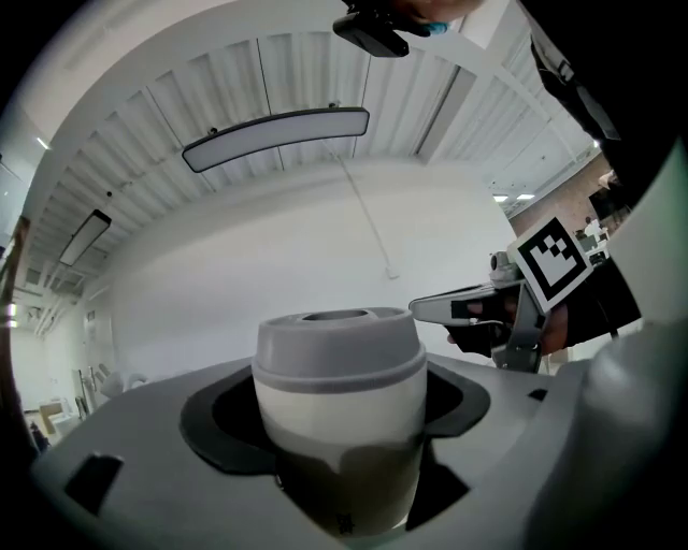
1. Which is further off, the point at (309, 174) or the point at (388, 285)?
The point at (309, 174).
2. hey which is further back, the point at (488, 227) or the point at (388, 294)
The point at (488, 227).
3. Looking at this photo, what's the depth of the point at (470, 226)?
Approximately 1.32 m.
